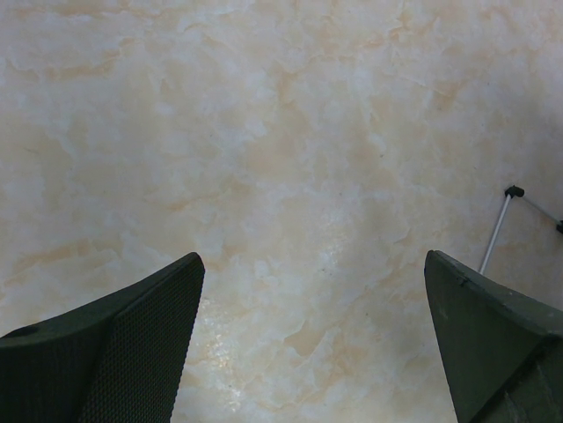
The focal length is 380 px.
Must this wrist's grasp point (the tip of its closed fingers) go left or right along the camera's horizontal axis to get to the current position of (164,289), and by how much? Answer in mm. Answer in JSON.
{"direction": "left", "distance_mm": 47}

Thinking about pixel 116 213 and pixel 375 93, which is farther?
pixel 375 93

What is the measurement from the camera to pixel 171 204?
33.5 cm

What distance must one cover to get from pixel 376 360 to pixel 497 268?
0.19 metres

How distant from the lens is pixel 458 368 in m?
0.11

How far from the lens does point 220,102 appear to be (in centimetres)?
35.4

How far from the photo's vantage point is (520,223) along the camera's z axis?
0.45 metres

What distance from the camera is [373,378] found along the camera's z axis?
1.233 feet

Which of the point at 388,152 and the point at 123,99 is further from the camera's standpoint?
the point at 388,152

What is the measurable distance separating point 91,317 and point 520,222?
0.49 m

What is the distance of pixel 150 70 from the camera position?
0.34 metres

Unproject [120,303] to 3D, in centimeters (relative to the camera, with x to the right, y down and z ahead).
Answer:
(-3.9, 2.3, 9.7)

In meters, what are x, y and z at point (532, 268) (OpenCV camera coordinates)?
(0.315, 0.071, 0.448)

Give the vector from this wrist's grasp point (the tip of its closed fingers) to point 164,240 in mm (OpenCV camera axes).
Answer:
(-112, 5, 183)

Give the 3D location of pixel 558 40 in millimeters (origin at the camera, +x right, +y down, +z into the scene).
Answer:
(385, -238, 493)

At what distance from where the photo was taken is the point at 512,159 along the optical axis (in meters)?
0.45

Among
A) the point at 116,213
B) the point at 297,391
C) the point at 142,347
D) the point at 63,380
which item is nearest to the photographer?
the point at 63,380

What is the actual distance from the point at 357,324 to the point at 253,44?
11.49 inches

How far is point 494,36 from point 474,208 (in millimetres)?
226

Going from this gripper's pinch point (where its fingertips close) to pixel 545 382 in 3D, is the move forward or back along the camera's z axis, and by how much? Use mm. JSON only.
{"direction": "back", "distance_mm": 82}

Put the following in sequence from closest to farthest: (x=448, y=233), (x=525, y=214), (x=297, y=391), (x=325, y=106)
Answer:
(x=297, y=391), (x=325, y=106), (x=448, y=233), (x=525, y=214)

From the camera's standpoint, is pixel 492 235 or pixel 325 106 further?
pixel 492 235

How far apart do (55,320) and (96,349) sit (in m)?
0.01

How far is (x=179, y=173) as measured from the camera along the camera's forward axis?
33.9 cm

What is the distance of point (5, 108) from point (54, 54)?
5.7cm

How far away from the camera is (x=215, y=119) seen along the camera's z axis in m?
0.35

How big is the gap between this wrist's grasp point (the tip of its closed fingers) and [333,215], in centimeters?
23.2
